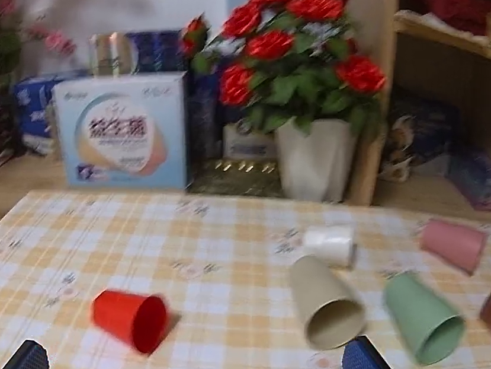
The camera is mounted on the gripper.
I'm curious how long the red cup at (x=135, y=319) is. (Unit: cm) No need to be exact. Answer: Roughly 8 cm at its longest.
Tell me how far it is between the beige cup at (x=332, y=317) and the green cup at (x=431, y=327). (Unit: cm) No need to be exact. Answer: Roughly 12 cm.
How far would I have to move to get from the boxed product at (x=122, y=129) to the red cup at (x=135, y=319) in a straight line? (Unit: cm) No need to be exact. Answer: Estimated: 48 cm.
